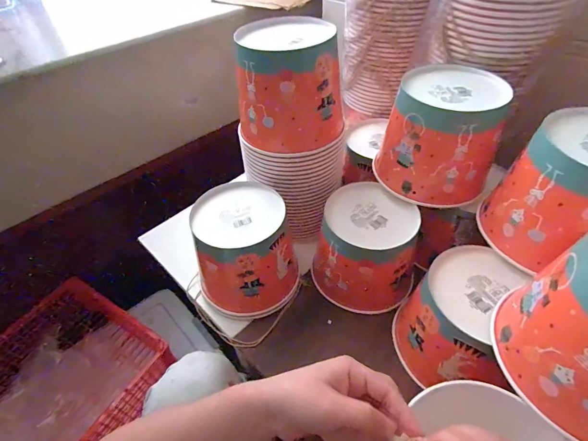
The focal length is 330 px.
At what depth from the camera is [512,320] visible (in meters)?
0.315

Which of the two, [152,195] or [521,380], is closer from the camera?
[521,380]

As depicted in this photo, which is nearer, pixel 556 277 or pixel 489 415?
pixel 556 277

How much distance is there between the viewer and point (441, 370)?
1.277 ft

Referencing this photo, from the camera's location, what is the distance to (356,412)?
248 mm

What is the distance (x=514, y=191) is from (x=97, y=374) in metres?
0.988

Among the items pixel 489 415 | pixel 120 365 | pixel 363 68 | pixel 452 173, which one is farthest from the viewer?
pixel 120 365

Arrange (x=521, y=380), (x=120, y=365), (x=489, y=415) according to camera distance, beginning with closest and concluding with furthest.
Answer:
(x=521, y=380), (x=489, y=415), (x=120, y=365)

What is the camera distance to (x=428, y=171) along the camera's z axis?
17.23 inches

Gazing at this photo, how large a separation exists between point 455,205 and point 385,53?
0.293 metres

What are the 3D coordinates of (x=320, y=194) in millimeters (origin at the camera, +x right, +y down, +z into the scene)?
(43, -42, 544)

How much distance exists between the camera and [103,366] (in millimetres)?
872

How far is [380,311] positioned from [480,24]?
0.415 meters

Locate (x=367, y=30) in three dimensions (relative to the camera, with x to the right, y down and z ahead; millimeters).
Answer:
(123, -319, 560)

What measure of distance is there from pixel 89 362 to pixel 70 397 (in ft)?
0.314

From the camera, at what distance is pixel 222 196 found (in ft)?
1.624

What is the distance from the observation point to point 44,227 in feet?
2.436

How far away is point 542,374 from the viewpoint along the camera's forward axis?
0.902 feet

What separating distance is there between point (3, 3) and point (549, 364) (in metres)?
1.591

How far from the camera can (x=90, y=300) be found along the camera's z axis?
93.3 centimetres

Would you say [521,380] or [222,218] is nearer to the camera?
[521,380]

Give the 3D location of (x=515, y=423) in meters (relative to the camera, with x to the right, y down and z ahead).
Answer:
(0.207, 0.190, 0.310)

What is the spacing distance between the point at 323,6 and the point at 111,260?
89.8 centimetres
